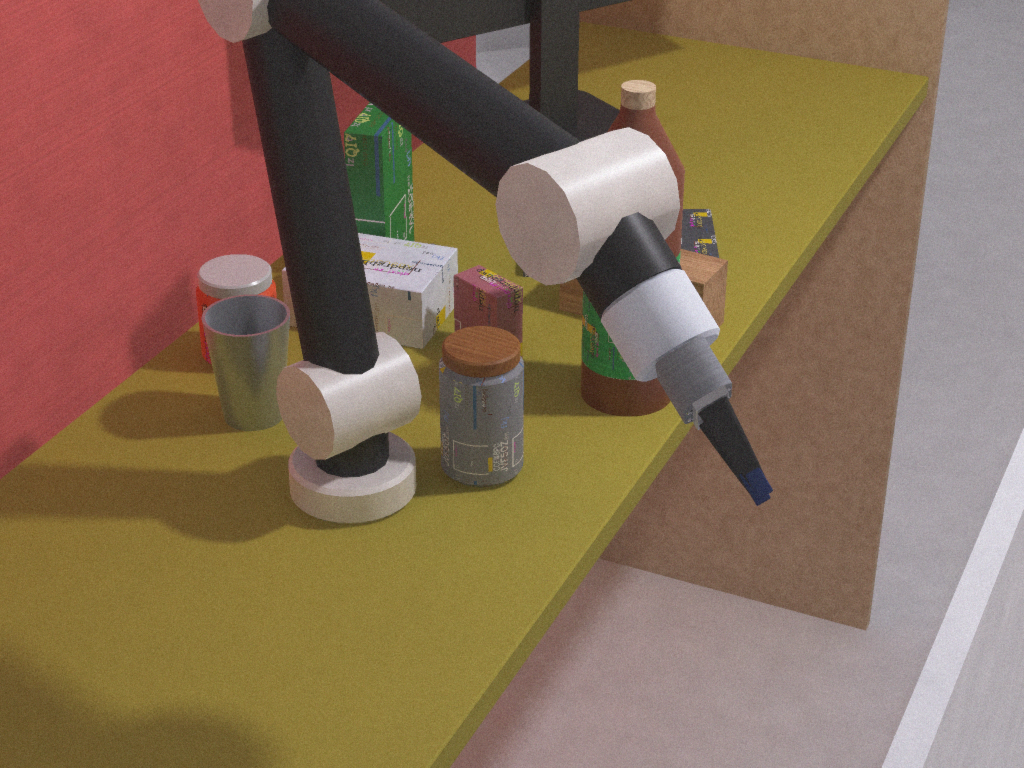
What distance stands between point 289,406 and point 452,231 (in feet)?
1.80

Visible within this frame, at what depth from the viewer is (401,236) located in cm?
196.8

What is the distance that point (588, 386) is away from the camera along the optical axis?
5.685 ft

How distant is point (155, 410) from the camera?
5.683 ft

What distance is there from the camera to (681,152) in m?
2.25

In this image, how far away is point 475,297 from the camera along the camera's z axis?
1.78m

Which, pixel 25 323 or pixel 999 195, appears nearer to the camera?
pixel 25 323

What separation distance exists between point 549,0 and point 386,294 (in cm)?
54.1

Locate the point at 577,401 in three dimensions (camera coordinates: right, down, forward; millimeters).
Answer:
(62, 17, 1748)

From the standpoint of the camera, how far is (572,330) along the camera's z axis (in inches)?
73.49

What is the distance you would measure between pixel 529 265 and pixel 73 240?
0.86 m

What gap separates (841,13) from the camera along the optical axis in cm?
247.8

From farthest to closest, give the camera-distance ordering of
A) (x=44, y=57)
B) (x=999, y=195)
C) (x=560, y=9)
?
(x=999, y=195)
(x=560, y=9)
(x=44, y=57)

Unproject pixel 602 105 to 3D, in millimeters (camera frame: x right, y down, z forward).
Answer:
(116, -355, 2352)

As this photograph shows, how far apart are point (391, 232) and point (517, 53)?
3311mm

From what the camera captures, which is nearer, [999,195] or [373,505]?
[373,505]

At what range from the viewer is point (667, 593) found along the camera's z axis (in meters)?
3.02
